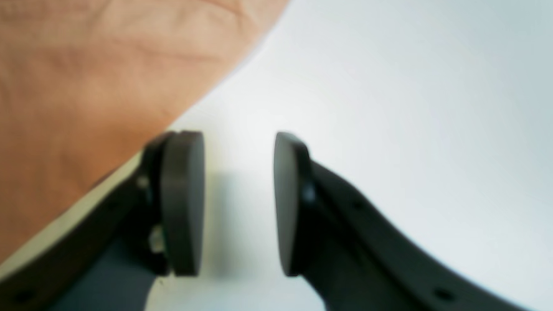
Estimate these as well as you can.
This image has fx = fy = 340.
[request] How far back from the lens is the sleeve at pixel (24, 86)? Use centimetres.
[reply] around 15.8 cm
[request] In terms of depth, which comes first from the camera: the surface at (271, 86) or the surface at (331, 276)?
[reply] the surface at (331, 276)
[request] Work out how far the surface at (451, 63) is from the camera's viewpoint. Use centimetres.
[reply] around 15.8 cm
[request] I'm checking: the surface at (63, 7) further than 9 cm from the camera?
[reply] yes
